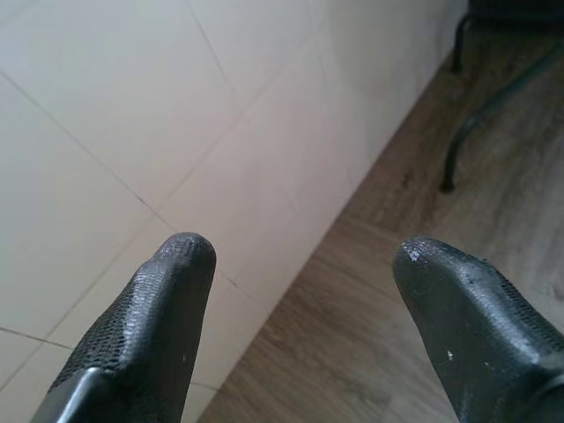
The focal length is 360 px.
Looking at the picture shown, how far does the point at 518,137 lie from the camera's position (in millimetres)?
887

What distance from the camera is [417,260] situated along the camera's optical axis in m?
0.089

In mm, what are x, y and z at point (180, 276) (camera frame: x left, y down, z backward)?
(22, 14, -76)

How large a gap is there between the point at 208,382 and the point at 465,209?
0.683 metres

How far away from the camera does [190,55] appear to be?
1.358 ft

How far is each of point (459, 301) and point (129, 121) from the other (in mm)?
393

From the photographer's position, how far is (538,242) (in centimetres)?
73.5

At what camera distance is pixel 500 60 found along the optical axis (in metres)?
1.020

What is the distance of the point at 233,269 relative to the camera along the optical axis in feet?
2.100

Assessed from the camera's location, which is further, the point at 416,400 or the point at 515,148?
the point at 515,148

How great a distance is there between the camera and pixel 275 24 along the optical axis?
49.5cm

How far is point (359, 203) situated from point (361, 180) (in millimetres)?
66

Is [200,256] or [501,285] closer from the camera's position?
[501,285]

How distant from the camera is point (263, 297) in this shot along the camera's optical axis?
0.770 m

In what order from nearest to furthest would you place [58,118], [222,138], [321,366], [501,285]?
1. [501,285]
2. [58,118]
3. [222,138]
4. [321,366]

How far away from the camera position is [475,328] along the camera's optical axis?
0.217 ft

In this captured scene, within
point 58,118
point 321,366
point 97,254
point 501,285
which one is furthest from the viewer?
point 321,366

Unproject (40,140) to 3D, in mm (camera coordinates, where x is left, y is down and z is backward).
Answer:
(225, -66, -330)

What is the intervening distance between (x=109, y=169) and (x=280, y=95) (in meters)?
0.285

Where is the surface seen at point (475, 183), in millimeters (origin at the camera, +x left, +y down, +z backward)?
(-459, -67, -856)

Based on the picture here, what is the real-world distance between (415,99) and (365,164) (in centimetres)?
28.3

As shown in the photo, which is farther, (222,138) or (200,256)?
(222,138)

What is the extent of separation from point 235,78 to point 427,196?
1.937 ft
